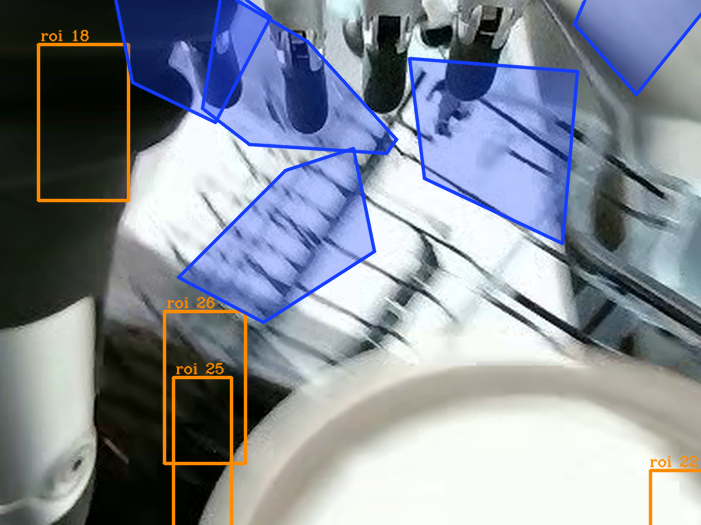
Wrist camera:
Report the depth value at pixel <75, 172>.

The estimated depth of pixel <75, 172> from the camera is 5.7 centimetres.

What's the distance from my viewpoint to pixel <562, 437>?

From where the picture was taken, pixel <562, 437> is about 19.7 centimetres away.

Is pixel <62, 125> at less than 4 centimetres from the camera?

No.

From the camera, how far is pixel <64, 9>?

Measured from the camera, pixel <64, 9> is 4.8 centimetres away.

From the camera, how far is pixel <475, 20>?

Seen from the camera, pixel <475, 20> lies at a depth of 14.5 centimetres.

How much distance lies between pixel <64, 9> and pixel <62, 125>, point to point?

The segment joining pixel <64, 9> and pixel <62, 125> has a length of 1.1 centimetres.

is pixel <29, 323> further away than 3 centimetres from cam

Yes.

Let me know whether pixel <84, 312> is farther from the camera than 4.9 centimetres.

Yes.

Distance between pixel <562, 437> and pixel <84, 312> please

As the crow flies, pixel <562, 437> to pixel <84, 312> is 17.2 centimetres.

